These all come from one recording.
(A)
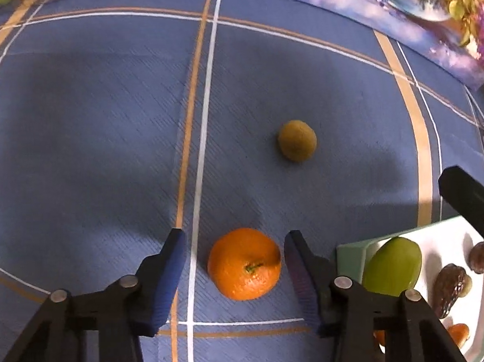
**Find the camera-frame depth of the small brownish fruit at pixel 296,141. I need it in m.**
0.142

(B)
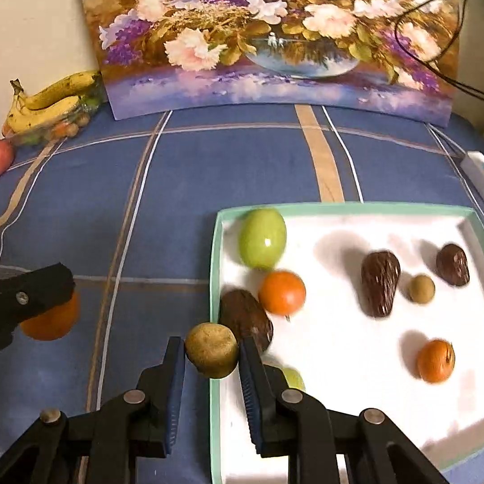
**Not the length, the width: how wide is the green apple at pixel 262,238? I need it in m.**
0.037

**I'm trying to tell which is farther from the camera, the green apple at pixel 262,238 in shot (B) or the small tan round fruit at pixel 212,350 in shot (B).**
green apple

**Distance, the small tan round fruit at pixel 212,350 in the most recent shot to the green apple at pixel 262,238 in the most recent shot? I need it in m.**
0.114

